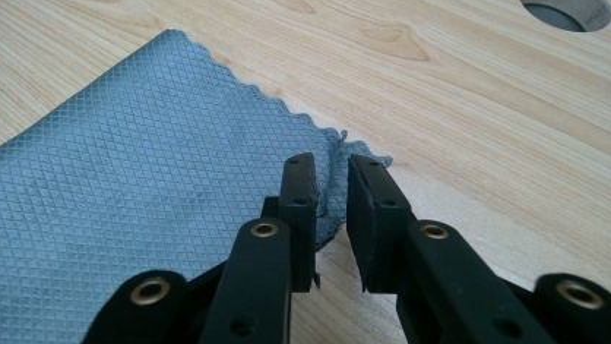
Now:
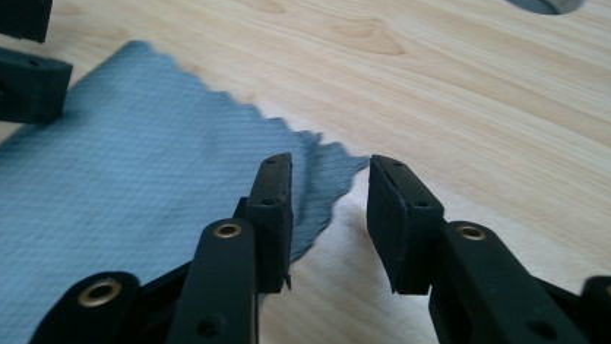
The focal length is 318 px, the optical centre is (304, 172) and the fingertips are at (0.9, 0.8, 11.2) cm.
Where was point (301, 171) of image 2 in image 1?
[324, 166]
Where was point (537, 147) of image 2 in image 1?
[555, 159]
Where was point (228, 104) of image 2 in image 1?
[257, 97]
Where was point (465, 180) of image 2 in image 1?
[483, 187]
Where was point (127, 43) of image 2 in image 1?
[163, 31]
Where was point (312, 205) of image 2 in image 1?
[332, 200]
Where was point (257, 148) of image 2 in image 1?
[283, 141]
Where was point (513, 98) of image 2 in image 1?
[534, 111]
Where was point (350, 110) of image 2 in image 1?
[374, 111]
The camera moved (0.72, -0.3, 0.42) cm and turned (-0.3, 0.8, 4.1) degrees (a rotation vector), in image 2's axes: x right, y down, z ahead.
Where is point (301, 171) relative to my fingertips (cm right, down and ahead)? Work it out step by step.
In image 1: (324, 166)
Lens distortion: small
Corrected for the turn = (324, 166) rotated by (0.3, -0.8, -4.1) degrees = (319, 163)
Shift in x = 319 - 301 = 18 px
Pixels from centre = 319 - 304 = 15 px
Depth = (focal length * move right - pixels from centre * move ahead) / shift = (318 * 0.72 - 15 * 0.42) / 18 = (228.96 - 6.3) / 18 = 222.66 / 18 = 12.4 cm
Right of the camera = (x - centre x) * depth / focal length = (301 - 304) * 12.4 / 318 = -0.1 cm
Down from the camera = (y - centre y) * depth / focal length = (171 - 172) * 12.4 / 318 = 0.0 cm
From the fingertips = (right, down, depth) - fingertips = (-0.1, 0.0, 12.4) - (0.9, 0.8, 11.2) = (-1.0, -0.8, 1.2) cm
Would closing now pinch that exact spot? maybe
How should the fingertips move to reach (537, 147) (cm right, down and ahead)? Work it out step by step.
In image 1: (555, 159)
Lens distortion: small
Corrected for the turn = (555, 159) rotated by (0.3, -0.8, -4.1) degrees = (546, 140)
Shift in x = 546 - 537 = 9 px, too small to triangulate
Estimated depth: about 13.1 cm
Right of the camera = (x - centre x) * depth / focal length = (537 - 304) * 13.1 / 318 = 9.6 cm
Down from the camera = (y - centre y) * depth / focal length = (147 - 172) * 13.1 / 318 = -1.0 cm
From the fingertips = (right, down, depth) - fingertips = (9.6, -1.0, 13.1) - (0.9, 0.8, 11.2) = (8.7, -1.8, 1.9) cm
Would closing now pinch that exact spot? no
